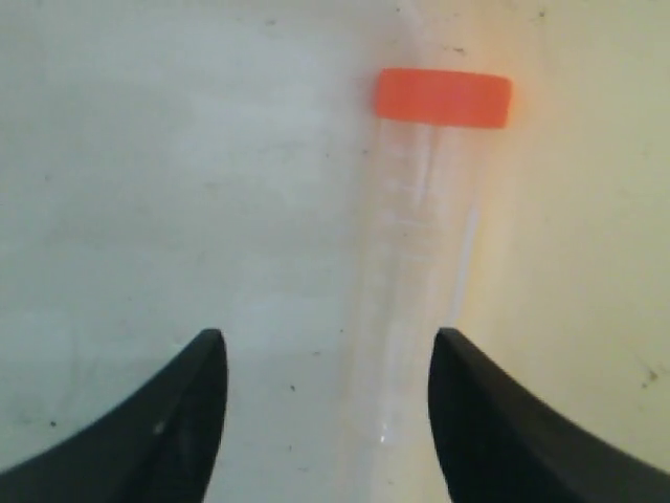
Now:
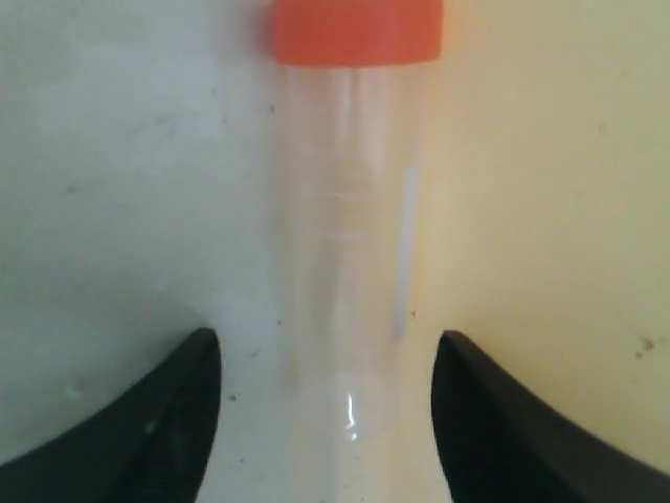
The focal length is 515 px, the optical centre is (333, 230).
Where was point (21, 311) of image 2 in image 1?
[200, 258]
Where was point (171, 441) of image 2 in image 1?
on the gripper
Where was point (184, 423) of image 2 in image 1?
on the gripper
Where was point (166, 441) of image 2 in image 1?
on the gripper
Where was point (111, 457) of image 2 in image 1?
on the gripper
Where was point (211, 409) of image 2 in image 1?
on the gripper
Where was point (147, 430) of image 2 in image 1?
on the gripper
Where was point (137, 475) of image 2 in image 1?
on the gripper
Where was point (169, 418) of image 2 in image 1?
on the gripper
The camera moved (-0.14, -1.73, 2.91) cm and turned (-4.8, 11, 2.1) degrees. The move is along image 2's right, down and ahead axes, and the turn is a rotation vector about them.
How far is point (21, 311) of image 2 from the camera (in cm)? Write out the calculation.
Same point in image 1: (200, 258)
Lens distortion: small
Corrected for the turn = (200, 258) rotated by (4.8, -11, -2.1) degrees = (88, 222)
Disparity in y = 222 - 311 = -89 px
Pixels from centre = 222 - 230 = -8 px
Depth = (focal length * move down - pixels from centre * move ahead) / disparity = (515 * (-1.73) - (-8) * 2.91) / (-89) = (-890.95 - (-23.28)) / (-89) = -867.67 / (-89) = 9.7 cm
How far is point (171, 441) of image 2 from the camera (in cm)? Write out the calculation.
Same point in image 1: it moves with the camera, so can't triangulate
Depth by eye ~ 8.1 cm
